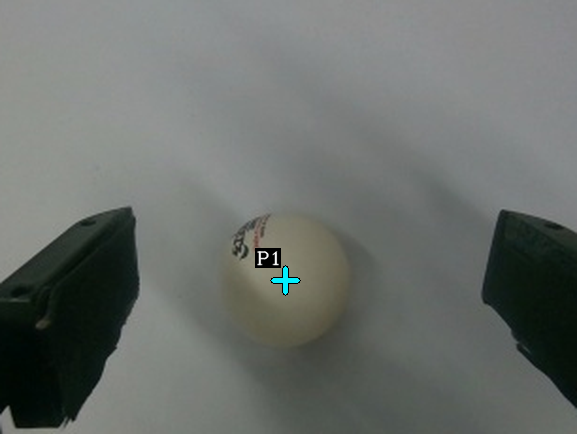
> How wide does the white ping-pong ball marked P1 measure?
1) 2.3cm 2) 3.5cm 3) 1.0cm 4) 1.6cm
2
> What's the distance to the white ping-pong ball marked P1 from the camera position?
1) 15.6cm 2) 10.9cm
2
